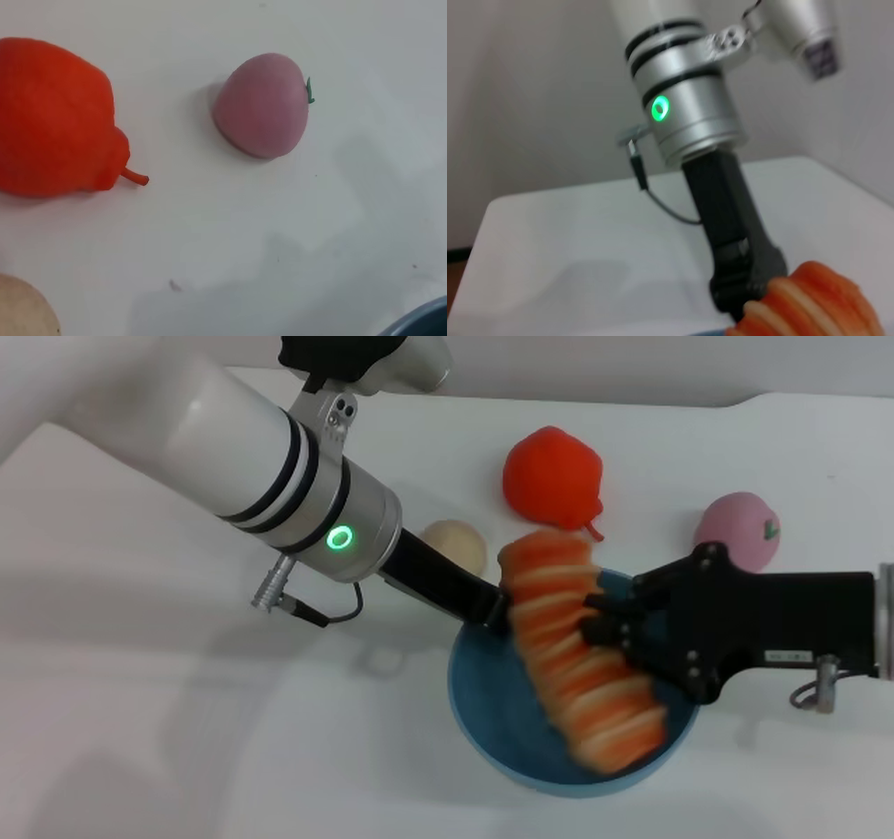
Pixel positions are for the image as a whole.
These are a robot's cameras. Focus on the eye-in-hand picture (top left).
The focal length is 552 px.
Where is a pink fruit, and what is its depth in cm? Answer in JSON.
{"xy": [263, 104], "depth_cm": 32.2}
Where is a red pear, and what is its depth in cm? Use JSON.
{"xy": [36, 119], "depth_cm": 24.1}
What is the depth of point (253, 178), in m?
0.350
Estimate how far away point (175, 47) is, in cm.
37.5
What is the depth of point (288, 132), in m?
0.332
